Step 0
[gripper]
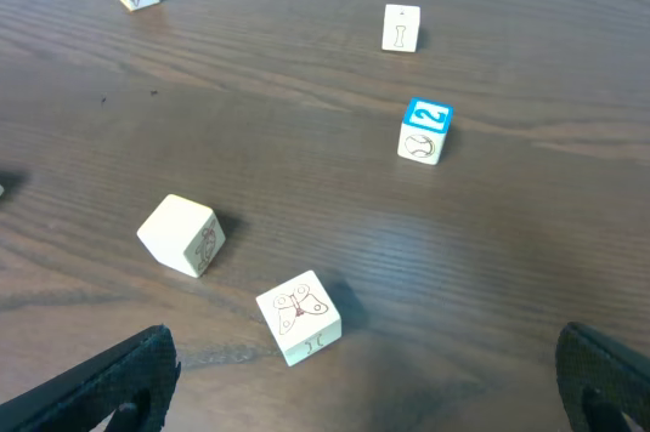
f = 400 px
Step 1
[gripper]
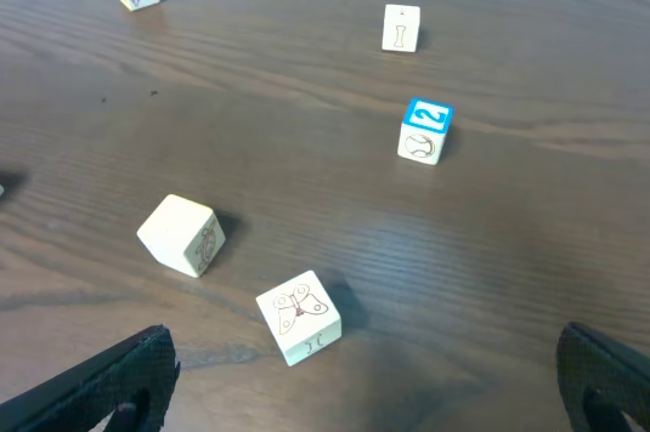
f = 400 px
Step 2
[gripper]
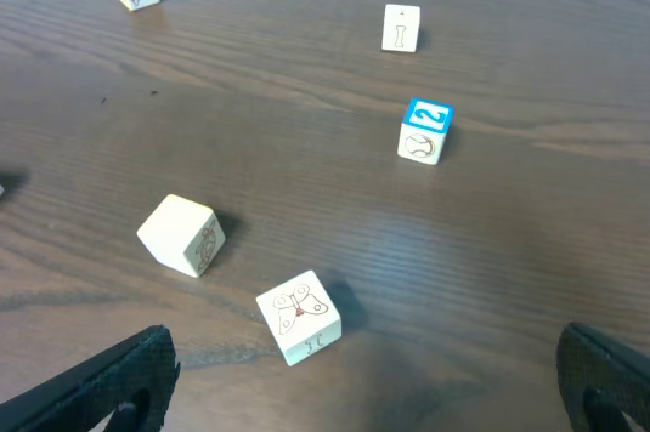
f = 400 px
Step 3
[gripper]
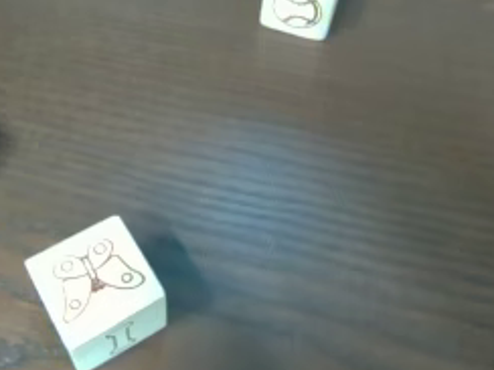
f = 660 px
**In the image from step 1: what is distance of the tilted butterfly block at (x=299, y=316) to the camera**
Roughly 7 inches from the viewpoint.

